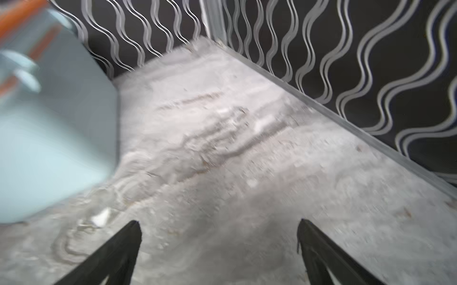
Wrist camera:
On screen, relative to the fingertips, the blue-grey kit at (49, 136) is higher.
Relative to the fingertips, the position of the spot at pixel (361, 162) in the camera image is higher.
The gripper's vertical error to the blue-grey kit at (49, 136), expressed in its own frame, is 2.4 cm up.
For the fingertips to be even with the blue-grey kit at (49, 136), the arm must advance 7.1 cm.
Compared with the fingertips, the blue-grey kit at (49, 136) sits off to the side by 16.2 cm left.
